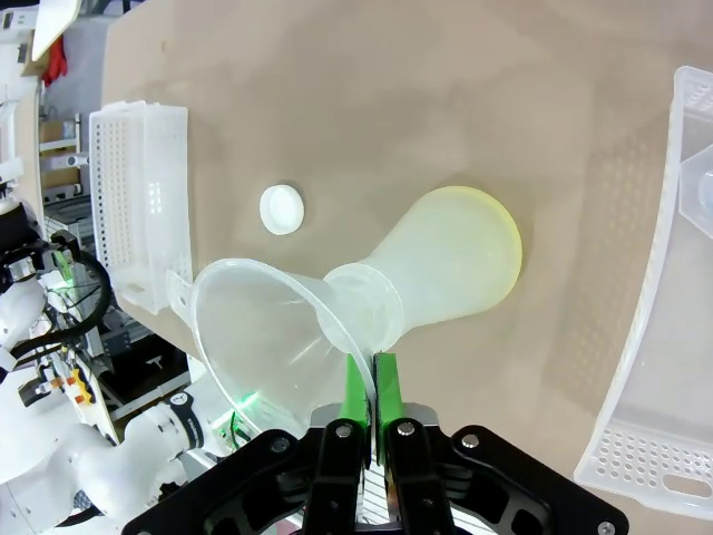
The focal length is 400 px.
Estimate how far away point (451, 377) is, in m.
0.37
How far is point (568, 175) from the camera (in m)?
0.27
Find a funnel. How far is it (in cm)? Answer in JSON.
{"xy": [279, 333], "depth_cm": 18.6}
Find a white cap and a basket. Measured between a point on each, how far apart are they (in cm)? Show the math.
White cap: at (281, 201), depth ≈ 41.6 cm
Basket: at (125, 175), depth ≈ 57.5 cm
Difference in the image plane ≈ 31.5 cm
Depth difference = 57.5 − 41.6 = 15.9 cm
Straight-line distance = √(difference in the image plane² + depth difference²) = √(31.5² + 15.9²) = 35.3 cm
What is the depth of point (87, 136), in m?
2.53
